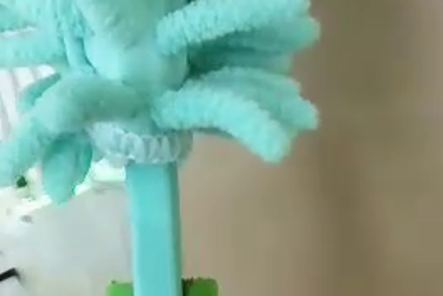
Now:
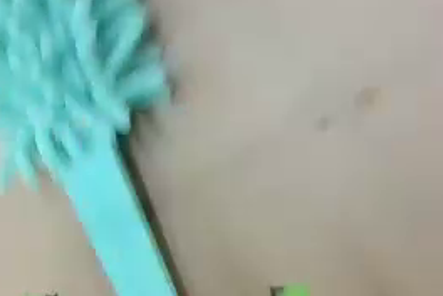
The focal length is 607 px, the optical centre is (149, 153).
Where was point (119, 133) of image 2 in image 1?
moved
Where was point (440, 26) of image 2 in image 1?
out of view
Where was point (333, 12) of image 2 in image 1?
out of view
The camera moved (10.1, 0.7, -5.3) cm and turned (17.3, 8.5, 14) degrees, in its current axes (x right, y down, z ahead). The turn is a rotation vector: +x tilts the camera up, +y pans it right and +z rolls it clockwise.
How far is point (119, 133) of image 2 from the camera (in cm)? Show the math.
Same point in image 1: it moved, so can't triangulate
Depth ≈ 30.5 cm
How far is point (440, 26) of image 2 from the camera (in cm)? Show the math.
Same point in image 1: out of view, so can't triangulate
Depth ≈ 24.2 cm
